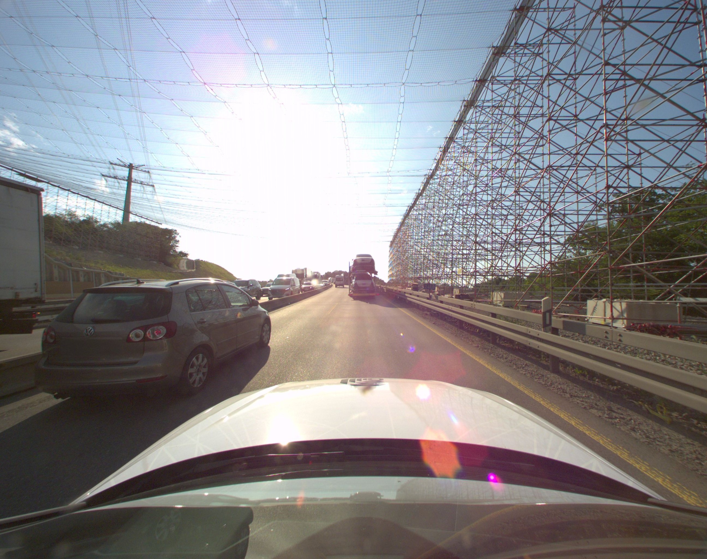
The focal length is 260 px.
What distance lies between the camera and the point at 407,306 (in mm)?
15259

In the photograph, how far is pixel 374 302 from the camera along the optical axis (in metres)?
18.6

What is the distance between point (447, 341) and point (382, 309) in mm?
7682

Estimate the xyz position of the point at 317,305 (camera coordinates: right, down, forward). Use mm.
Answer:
(-2530, 1687, 16175)

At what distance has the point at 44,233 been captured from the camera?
717 centimetres

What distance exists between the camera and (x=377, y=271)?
73.2ft

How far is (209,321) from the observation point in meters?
4.03

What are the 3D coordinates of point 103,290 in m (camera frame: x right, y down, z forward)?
(-2.66, 0.12, 2.76)

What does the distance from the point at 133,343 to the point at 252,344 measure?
2898mm

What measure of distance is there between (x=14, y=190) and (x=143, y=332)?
25.5 feet

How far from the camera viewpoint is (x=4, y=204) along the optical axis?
635 cm

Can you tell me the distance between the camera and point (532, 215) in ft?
60.8

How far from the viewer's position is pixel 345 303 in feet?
58.3

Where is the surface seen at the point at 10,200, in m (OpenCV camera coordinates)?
(-8.53, -1.88, 6.48)

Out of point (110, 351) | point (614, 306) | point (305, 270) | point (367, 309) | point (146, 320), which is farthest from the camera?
point (305, 270)

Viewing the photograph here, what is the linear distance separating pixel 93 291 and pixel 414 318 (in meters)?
9.27

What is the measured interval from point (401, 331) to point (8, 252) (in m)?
10.1

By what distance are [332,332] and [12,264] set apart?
316 inches

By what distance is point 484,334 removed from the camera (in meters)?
7.28

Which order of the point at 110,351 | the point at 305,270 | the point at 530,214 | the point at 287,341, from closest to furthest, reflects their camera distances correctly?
the point at 110,351 < the point at 287,341 < the point at 530,214 < the point at 305,270

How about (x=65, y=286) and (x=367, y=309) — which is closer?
(x=65, y=286)

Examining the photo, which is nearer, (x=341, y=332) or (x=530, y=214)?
(x=341, y=332)

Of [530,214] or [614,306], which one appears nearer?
[614,306]
